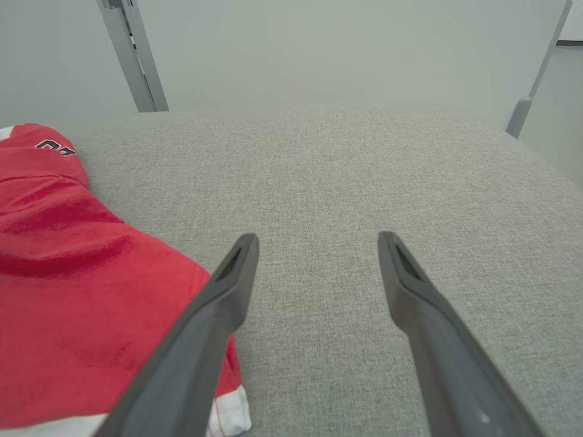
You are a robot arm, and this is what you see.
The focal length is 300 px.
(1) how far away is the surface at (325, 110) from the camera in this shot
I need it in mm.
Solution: Approx. 403 millimeters
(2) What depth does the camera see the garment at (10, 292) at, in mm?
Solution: Approx. 165 millimeters
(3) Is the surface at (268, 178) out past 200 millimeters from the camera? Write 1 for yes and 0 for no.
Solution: 1
